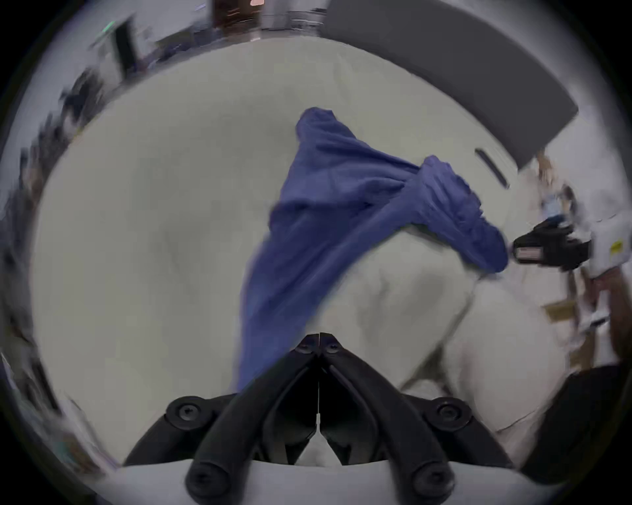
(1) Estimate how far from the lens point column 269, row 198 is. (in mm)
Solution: Depth: 219 millimetres.
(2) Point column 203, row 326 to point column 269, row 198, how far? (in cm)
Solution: Around 16.7 centimetres, point to point.
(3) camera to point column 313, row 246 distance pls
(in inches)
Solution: Approximately 7.9 inches.
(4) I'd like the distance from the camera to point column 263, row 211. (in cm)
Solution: 21.4 centimetres from the camera.
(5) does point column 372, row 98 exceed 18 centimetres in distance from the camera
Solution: yes
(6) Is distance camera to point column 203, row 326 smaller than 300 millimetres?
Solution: yes
